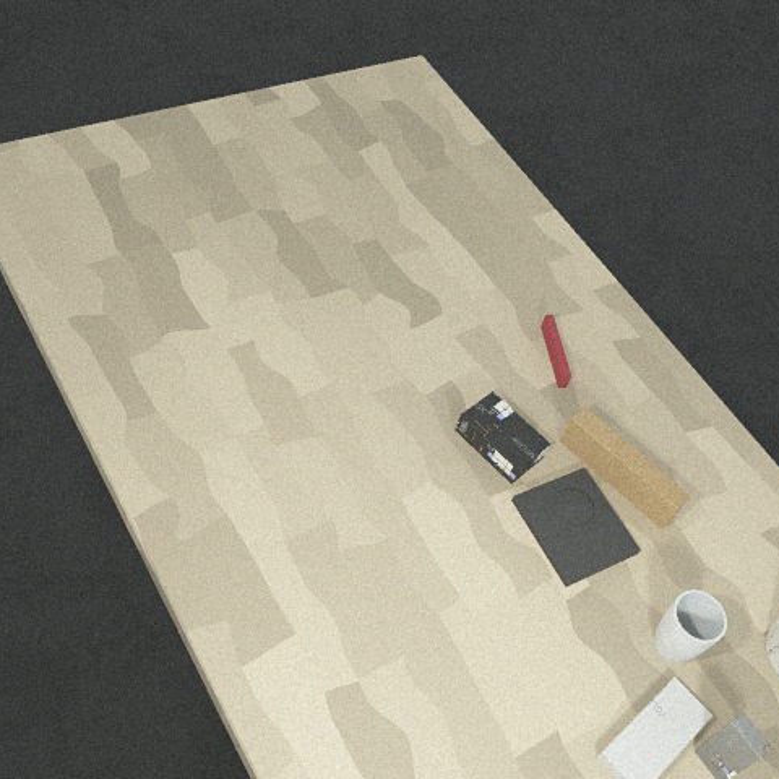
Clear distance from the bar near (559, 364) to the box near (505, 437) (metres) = 0.081
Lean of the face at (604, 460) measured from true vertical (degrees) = 1
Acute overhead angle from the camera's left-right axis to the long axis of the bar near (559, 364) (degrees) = 82
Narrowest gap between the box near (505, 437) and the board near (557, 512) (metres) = 0.015
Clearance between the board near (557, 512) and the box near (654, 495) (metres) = 0.009
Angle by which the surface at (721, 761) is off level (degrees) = 90
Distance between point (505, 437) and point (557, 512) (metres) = 0.086
